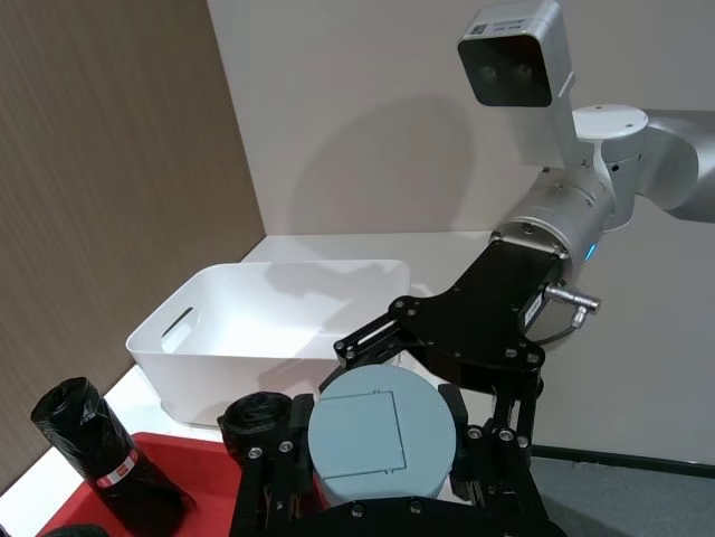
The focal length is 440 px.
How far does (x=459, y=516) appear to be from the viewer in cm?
12.5

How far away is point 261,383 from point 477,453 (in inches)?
12.73

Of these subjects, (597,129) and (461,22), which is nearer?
(597,129)

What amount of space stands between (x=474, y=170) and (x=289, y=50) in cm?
39.7

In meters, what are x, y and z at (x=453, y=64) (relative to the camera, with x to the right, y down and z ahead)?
(0.157, -0.332, 0.732)

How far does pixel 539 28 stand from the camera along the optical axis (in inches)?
7.13

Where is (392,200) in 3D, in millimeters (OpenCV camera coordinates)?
(67, -124, 878)

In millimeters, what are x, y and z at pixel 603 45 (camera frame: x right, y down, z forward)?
(378, -336, 673)

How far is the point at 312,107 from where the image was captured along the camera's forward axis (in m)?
0.825

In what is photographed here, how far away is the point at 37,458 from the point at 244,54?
69.9cm

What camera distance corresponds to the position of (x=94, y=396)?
1.088 feet

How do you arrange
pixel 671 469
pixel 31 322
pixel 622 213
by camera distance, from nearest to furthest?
pixel 622 213 → pixel 31 322 → pixel 671 469

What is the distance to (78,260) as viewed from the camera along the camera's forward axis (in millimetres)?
543

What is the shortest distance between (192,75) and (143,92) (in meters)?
0.128

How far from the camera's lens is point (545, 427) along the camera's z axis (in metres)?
1.072

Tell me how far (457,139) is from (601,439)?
2.649ft

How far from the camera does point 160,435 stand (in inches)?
15.97

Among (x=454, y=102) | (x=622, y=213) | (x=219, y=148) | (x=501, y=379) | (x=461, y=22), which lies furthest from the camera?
(x=219, y=148)

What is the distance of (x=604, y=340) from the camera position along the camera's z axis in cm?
92.2

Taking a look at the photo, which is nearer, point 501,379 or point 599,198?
point 501,379

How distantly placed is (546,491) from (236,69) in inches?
45.94

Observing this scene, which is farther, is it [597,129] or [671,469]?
[671,469]

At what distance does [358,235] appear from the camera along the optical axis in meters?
0.929
